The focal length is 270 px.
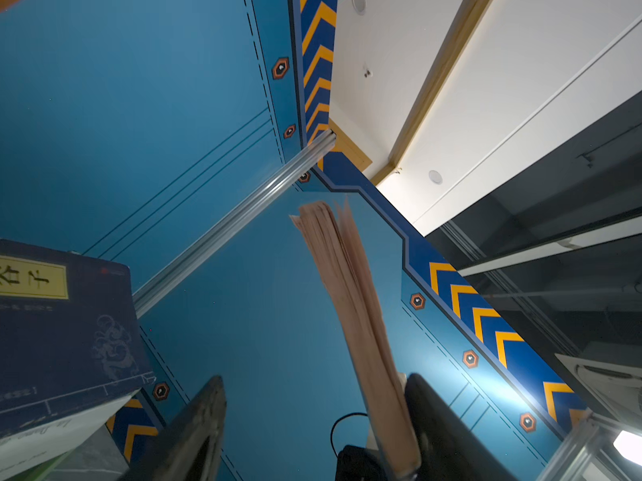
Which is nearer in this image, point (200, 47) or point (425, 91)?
point (200, 47)

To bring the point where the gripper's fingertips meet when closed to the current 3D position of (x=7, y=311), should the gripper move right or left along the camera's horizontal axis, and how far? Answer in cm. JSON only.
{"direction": "left", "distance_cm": 21.9}

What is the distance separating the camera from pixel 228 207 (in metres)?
0.766

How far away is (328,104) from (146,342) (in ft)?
2.625

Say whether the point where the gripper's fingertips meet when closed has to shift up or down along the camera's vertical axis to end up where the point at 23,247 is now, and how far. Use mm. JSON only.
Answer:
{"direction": "up", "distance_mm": 44}

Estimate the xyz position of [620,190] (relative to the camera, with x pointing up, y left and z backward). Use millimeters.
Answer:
(365, -2351, -2156)

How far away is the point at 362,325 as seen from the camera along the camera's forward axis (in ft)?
0.297

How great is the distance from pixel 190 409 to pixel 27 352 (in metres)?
0.209

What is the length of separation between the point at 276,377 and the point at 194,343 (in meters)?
0.245

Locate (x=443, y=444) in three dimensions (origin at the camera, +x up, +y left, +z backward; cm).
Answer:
(-4.9, -3.1, -7.0)

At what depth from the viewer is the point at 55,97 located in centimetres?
30.4

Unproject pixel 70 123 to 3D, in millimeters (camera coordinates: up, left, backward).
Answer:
(140, 319, -335)

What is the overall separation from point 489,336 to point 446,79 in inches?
58.35

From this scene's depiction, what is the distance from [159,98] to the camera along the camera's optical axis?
397mm

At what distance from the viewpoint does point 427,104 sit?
72.03 inches

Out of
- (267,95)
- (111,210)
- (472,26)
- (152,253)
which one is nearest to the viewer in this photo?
(111,210)

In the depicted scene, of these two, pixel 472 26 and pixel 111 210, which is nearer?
pixel 111 210

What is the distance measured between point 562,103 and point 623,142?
1224 mm

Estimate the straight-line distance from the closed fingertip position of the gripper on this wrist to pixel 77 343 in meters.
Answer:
0.243

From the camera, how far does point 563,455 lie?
0.697 m

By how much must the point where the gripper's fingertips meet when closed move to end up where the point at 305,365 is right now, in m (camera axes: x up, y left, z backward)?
(-0.270, 0.040, -0.646)

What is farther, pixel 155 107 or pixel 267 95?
pixel 267 95

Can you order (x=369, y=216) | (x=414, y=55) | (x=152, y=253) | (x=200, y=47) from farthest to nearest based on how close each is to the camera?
(x=414, y=55)
(x=369, y=216)
(x=152, y=253)
(x=200, y=47)

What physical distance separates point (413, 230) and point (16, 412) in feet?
2.676

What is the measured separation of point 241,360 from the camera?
2.432ft

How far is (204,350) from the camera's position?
745mm

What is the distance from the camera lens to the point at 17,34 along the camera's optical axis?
0.248m
